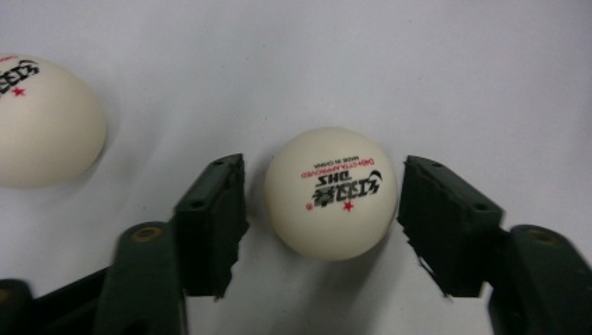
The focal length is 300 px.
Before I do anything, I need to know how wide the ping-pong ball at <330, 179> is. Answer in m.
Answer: 0.035
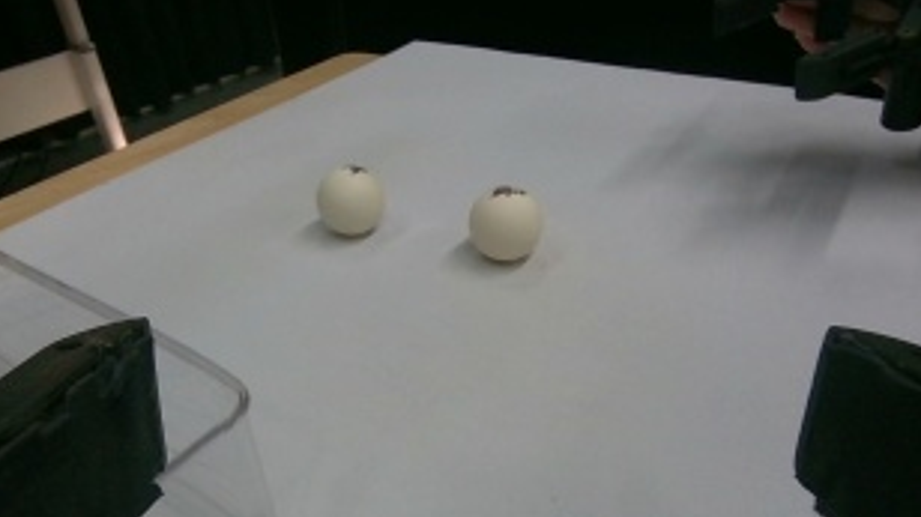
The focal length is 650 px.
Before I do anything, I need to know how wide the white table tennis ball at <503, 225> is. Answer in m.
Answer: 0.038
